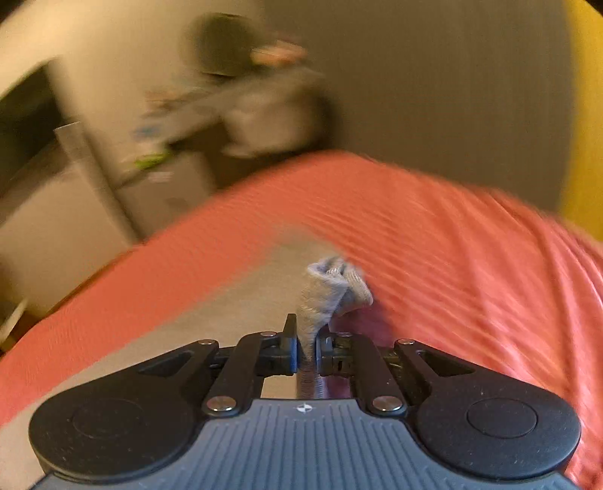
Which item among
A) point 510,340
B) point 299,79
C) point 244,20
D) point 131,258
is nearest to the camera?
point 510,340

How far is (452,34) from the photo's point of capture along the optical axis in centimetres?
67.9

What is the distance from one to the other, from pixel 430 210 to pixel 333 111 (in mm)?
1377

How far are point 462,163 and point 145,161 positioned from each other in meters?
1.637

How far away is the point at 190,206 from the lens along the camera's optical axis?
144.6 cm

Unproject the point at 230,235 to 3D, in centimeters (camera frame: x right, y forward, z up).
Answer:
(-12.2, 46.5, 3.7)

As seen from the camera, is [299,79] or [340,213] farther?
[299,79]

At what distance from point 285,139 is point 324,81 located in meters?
0.484

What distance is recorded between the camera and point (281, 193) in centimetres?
52.4

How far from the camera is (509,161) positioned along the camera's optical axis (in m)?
0.797

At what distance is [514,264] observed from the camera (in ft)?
0.845

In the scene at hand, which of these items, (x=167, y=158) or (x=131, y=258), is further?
(x=167, y=158)

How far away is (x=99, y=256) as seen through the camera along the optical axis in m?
1.619

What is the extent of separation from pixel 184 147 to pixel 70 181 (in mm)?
883

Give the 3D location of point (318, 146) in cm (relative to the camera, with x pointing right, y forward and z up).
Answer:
(8.0, 154.0, 63.6)

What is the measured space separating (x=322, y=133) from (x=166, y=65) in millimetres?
1082

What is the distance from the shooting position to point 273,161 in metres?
1.543

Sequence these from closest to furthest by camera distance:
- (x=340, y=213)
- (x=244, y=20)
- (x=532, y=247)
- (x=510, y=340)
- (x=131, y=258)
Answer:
(x=510, y=340) → (x=532, y=247) → (x=340, y=213) → (x=131, y=258) → (x=244, y=20)

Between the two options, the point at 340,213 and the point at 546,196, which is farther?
the point at 546,196

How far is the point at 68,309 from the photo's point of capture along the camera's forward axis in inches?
17.89

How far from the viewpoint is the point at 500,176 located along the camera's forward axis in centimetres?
85.9

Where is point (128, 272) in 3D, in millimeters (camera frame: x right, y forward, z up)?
(-343, 485, -28)

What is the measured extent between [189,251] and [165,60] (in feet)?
5.241
